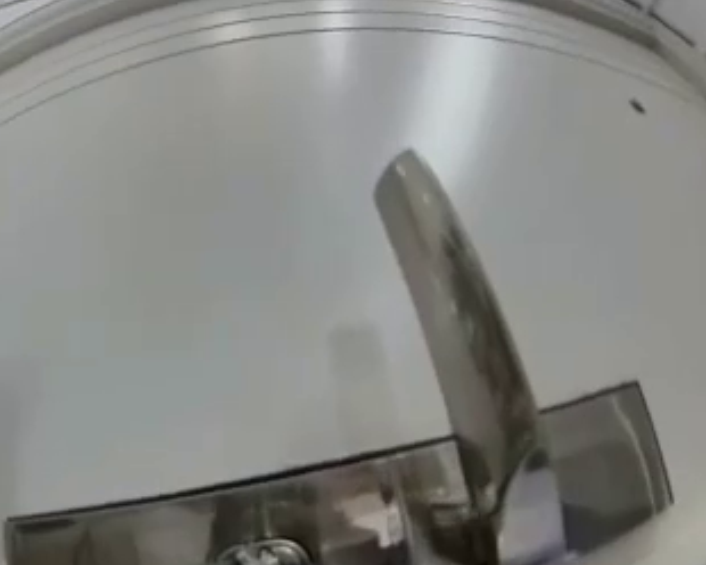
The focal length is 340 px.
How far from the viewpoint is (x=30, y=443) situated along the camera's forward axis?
11.1 centimetres

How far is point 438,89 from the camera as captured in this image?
0.301 meters

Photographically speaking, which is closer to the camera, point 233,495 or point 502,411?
point 502,411

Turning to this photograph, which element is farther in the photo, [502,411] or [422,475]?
[422,475]

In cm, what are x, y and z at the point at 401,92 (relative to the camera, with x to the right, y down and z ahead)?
(4.3, -15.9, 29.1)

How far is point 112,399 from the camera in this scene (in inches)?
5.11

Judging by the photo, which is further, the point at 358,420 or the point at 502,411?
the point at 358,420

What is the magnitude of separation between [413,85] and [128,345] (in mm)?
299

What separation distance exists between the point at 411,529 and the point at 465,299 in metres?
0.083

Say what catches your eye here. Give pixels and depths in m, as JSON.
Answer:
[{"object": "handle", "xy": [452, 324], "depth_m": 0.097}, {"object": "white door", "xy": [171, 244], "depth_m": 0.182}, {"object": "shiny lock plate", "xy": [130, 536], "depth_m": 0.091}]

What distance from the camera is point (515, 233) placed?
0.693 ft

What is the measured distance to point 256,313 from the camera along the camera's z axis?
163 millimetres

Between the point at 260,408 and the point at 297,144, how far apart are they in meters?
0.179

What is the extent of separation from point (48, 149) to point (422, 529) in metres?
0.384

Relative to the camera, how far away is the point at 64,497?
0.099 m

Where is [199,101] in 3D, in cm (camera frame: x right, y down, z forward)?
(-11.8, -15.6, 26.8)

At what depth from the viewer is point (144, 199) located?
0.662 feet

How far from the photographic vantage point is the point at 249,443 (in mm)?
127
